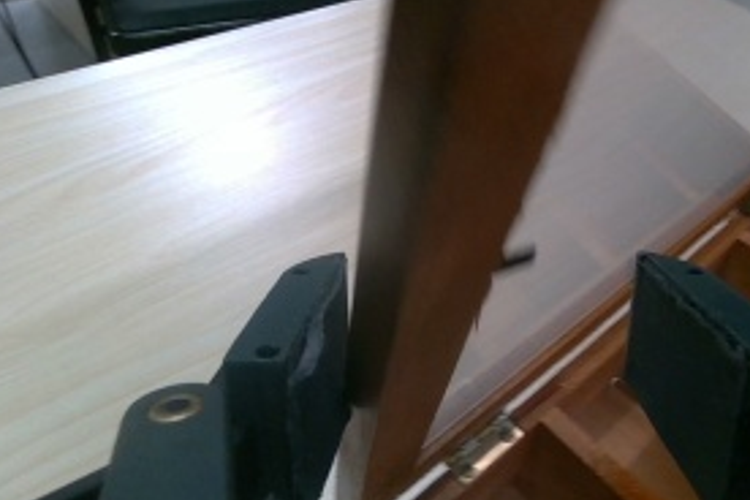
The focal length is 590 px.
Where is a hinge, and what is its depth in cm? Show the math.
Position in the image: (485, 447)
Opposite edges: (455, 472), (514, 424)
Span in pixels = √((514 − 455)² + (472 − 424)²) = 76 px
Real span ≈ 2.2 cm
Depth = focal length × real span ÷ span in pixels = 590 × 2.2 ÷ 76 = 17.1 cm
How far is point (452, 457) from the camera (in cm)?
16.2
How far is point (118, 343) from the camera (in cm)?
23.7
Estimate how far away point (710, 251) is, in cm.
23.4
